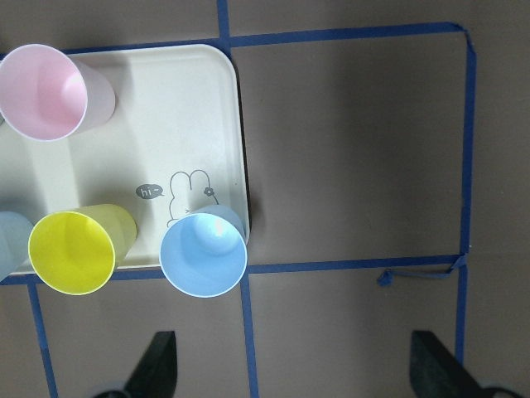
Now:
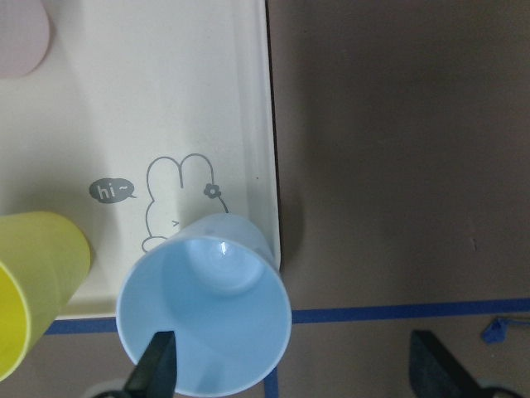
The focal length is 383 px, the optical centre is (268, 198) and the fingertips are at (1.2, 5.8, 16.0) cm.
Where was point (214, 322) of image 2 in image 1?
[210, 268]
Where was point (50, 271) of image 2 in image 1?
[120, 233]
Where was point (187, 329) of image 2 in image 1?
[196, 270]
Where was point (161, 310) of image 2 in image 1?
[181, 259]
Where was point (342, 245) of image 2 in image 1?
[288, 224]
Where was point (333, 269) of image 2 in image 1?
[283, 239]
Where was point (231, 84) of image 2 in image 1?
[219, 129]
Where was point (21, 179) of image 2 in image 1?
[96, 185]
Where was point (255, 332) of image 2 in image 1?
[232, 267]
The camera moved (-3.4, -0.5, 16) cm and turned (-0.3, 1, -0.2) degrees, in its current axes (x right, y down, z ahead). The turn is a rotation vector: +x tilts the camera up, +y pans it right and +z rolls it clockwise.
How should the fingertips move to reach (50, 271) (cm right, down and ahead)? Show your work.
In image 1: (120, 233)
Lens distortion: small
Without the rotation = (120, 233) rotated by (0.3, -1, 0.2) degrees = (112, 231)
Shift in x = 112 − 50 = 62 px
Pixels from centre = 112 − 268 = -156 px
Depth = (focal length × move right − pixels from centre × move ahead) / shift = (383 × (-3.4) − (-156) × 16) / 62 = (-1302.2 − (-2496)) / 62 = 1193.8 / 62 = 19.3 cm
Right of the camera = (x − centre x) × depth / focal length = (50 − 268) × 19.3 / 383 = -11.0 cm
Down from the camera = (y − centre y) × depth / focal length = (271 − 198) × 19.3 / 383 = 3.7 cm
From the fingertips = (right, down, depth) − fingertips = (-11.0, 3.7, 19.3) − (1.2, 5.8, 16.0) = (-12.2, -2.1, 3.3) cm
Between the fingers? no
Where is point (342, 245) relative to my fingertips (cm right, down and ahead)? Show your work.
In image 1: (288, 224)
Lens distortion: small
Without the rotation = (288, 224) rotated by (0.3, -1, 0.2) degrees = (281, 222)
Shift in x = 281 − 342 = -61 px
Pixels from centre = 281 − 268 = 13 px
Depth = (focal length × move right − pixels from centre × move ahead) / shift = (383 × (-3.4) − 13 × 16) / (-61) = (-1302.2 − 208) / (-61) = -1510.2 / (-61) = 24.8 cm
Right of the camera = (x − centre x) × depth / focal length = (342 − 268) × 24.8 / 383 = 4.8 cm
Down from the camera = (y − centre y) × depth / focal length = (245 − 198) × 24.8 / 383 = 3.0 cm
From the fingertips = (right, down, depth) − fingertips = (4.8, 3.0, 24.8) − (1.2, 5.8, 16.0) = (3.6, -2.8, 8.8) cm
Between the fingers? no
